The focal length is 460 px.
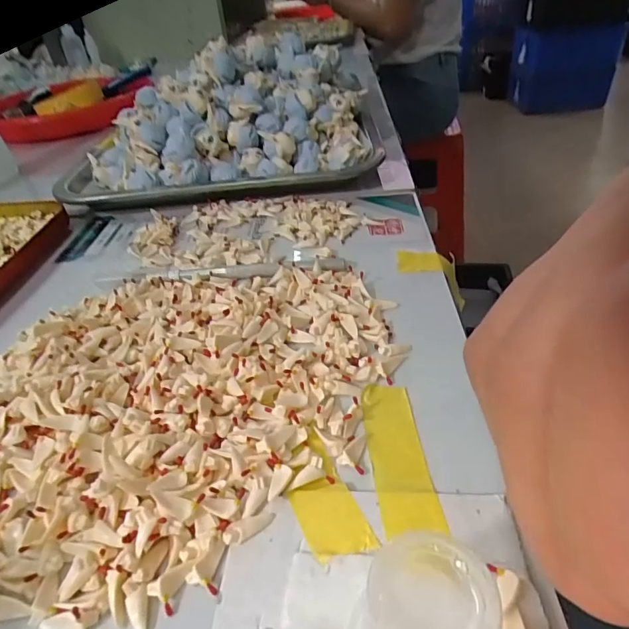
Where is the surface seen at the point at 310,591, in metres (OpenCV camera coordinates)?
(-0.001, 0.080, 0.133)

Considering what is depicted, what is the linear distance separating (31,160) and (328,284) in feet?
1.621

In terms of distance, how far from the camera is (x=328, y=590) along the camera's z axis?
0.133 meters

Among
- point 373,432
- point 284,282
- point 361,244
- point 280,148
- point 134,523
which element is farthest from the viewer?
point 280,148

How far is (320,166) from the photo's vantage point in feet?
1.166

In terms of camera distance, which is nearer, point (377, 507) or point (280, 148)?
point (377, 507)

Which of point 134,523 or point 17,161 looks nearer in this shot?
point 134,523

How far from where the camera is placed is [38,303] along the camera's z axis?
307mm

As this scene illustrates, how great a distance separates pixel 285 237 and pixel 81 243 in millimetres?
153

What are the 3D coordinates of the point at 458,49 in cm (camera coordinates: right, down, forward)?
(39.9, -73.6, 129.1)

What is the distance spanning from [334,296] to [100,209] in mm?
236

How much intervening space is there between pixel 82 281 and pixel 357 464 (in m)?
0.224

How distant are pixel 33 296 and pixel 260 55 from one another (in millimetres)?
289

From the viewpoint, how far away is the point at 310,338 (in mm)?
223

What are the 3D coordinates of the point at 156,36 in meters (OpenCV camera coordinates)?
(-0.332, -0.585, 0.979)

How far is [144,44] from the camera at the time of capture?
3.266 ft

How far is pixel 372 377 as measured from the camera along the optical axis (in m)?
0.201

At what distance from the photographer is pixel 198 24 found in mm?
946

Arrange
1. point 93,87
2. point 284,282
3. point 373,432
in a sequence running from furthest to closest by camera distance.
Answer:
point 93,87 > point 284,282 > point 373,432

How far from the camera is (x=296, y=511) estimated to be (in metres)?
0.155

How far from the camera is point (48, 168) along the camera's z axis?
0.567 meters

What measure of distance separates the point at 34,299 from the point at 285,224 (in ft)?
0.573

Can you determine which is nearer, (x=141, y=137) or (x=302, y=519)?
(x=302, y=519)
